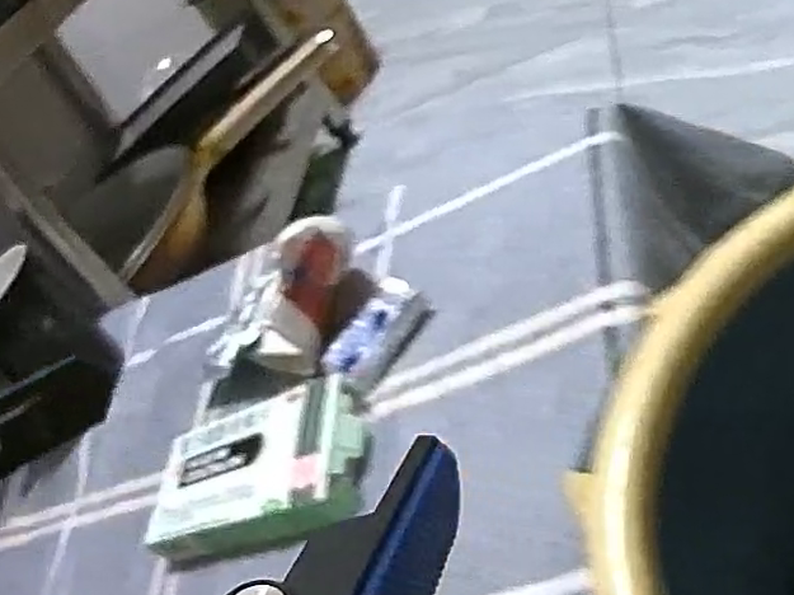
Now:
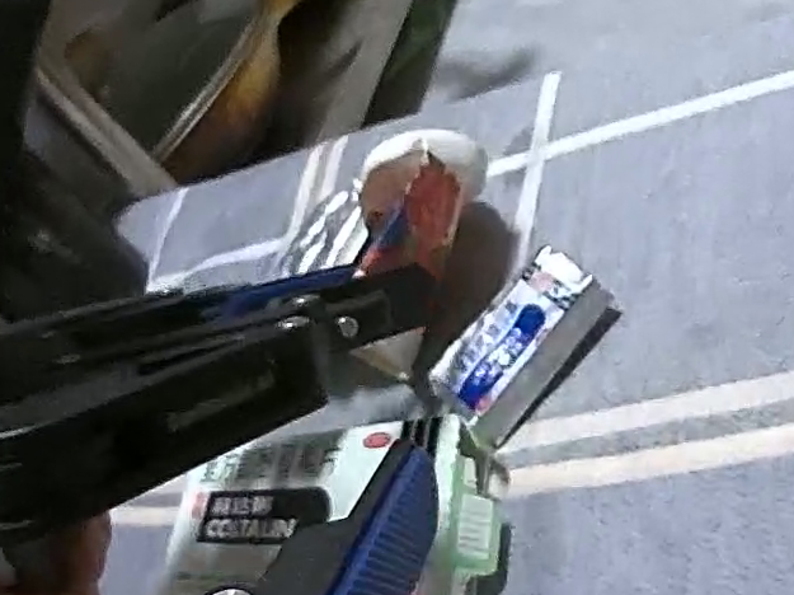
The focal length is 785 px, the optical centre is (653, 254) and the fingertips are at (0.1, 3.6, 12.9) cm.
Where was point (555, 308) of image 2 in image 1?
[395, 309]
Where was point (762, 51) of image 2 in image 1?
[522, 150]
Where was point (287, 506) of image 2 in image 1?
[240, 448]
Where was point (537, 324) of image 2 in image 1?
[384, 319]
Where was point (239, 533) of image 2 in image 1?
[206, 474]
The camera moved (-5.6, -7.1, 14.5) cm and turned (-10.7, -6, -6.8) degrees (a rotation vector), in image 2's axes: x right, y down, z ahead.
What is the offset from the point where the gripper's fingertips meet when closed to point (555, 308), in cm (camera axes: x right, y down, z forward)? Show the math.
In image 1: (395, 309)
Lens distortion: small
With the camera's turn undone = (395, 309) rotated by (10.7, 6, 6.8) degrees = (486, 137)
Parallax in y = 137 - 308 = -171 px
Pixels from centre = 137 - 254 = -117 px
Depth = (focal length * move down - pixels from centre * move ahead) / parallax = (785 * (-7.1) - (-117) * 14.5) / (-171) = (-5573.5 - (-1696.5)) / (-171) = -3877 / (-171) = 22.7 cm
Right of the camera = (x - centre x) * depth / focal length = (555 - 653) * 22.7 / 785 = -2.8 cm
Down from the camera = (y - centre y) * depth / focal length = (308 - 254) * 22.7 / 785 = 1.6 cm
Offset = (right, down, depth) - fingertips = (-2.8, 1.6, 22.7) - (0.1, 3.6, 12.9) = (-2.9, -2.0, 9.8) cm
If I closed now, would that point be between the fingertips? no
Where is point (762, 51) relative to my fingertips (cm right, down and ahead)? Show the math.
In image 1: (522, 150)
Lens distortion: small
With the camera's turn undone = (522, 150) rotated by (10.7, 6, 6.8) degrees = (624, -13)
Parallax in x = 624 - 762 = -138 px
Pixels from centre = 624 - 653 = -29 px
Depth = (focal length * move right - pixels from centre * move ahead) / parallax = (785 * (-5.6) - (-29) * 14.5) / (-138) = (-4396 - (-420.5)) / (-138) = -3975.5 / (-138) = 28.8 cm
Right of the camera: about 4.1 cm
Down from the camera: about -7.7 cm
Offset = (right, down, depth) - fingertips = (4.1, -7.7, 28.8) - (0.1, 3.6, 12.9) = (4.0, -11.3, 15.9) cm
If I closed now, would that point be between the fingertips? no
